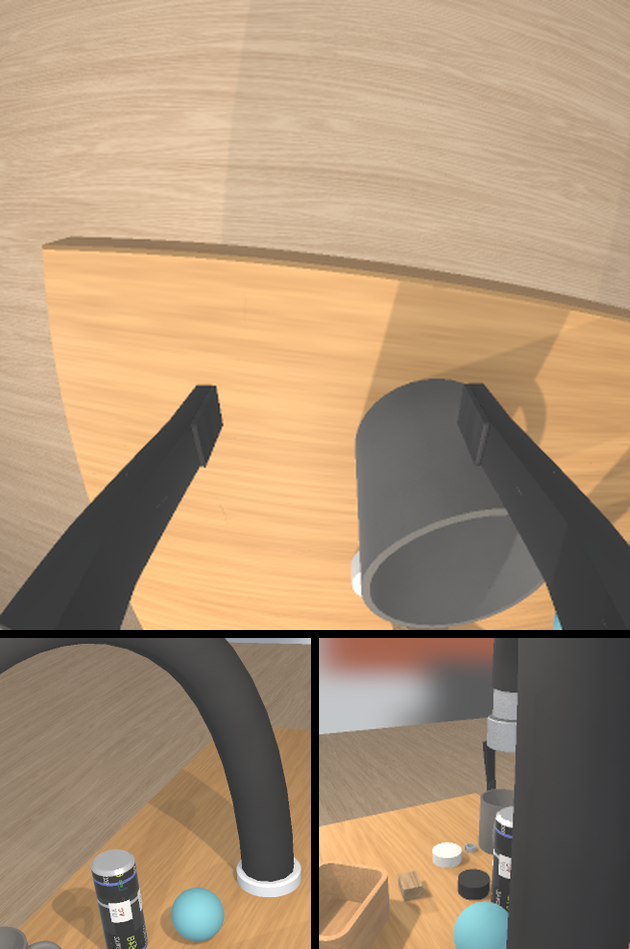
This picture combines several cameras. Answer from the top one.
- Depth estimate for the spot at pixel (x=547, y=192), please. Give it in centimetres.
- 96.6cm.
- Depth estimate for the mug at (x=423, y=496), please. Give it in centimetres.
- 11.4cm.
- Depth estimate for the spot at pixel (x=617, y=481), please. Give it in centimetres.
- 19.7cm.
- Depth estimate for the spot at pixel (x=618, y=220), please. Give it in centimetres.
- 96.3cm.
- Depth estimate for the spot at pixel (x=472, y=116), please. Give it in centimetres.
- 92.2cm.
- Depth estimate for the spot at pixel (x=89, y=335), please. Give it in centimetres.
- 18.5cm.
